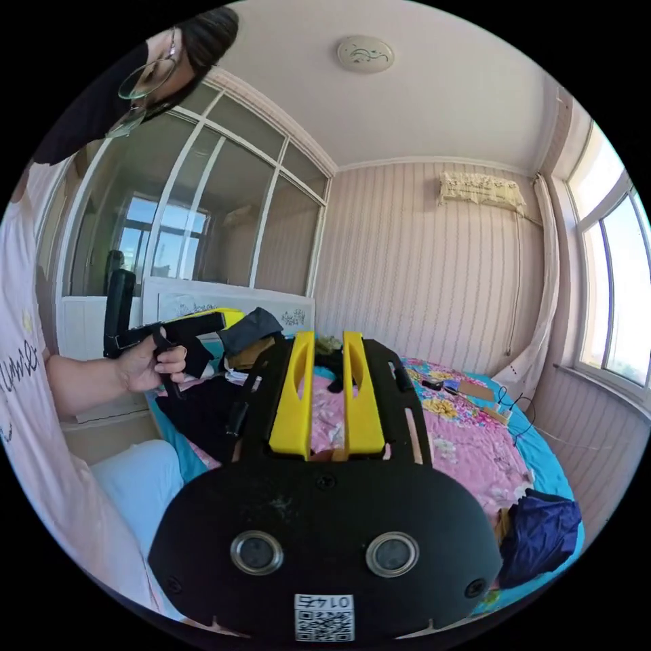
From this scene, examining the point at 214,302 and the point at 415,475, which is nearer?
the point at 415,475

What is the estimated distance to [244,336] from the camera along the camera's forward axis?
91.3 centimetres

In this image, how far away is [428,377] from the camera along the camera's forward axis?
4.598 ft

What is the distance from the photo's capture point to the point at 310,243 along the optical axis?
2.460 metres

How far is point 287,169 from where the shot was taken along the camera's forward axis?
1673mm

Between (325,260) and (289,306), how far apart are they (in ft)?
2.802

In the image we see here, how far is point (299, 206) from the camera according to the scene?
6.854 ft

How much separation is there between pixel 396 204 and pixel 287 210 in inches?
51.72

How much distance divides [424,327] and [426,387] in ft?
2.924

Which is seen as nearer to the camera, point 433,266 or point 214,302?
point 214,302

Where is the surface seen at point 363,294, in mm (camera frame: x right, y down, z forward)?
(446, -443, 2250)

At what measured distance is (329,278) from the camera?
8.119ft

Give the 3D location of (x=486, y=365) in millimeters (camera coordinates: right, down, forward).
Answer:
(1674, 361, 1545)

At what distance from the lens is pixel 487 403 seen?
3.166ft

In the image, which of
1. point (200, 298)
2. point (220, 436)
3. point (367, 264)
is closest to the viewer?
point (220, 436)

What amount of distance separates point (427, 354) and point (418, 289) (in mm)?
725

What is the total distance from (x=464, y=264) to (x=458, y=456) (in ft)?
6.054

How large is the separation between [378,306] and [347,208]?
1.394 meters

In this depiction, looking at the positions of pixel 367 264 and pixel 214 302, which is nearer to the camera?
pixel 214 302

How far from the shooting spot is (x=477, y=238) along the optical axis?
1.484m

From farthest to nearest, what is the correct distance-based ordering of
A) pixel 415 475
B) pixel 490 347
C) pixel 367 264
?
pixel 367 264 > pixel 490 347 > pixel 415 475

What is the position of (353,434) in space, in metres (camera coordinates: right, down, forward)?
(0.010, 0.037, 0.062)

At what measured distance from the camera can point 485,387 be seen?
4.038 feet
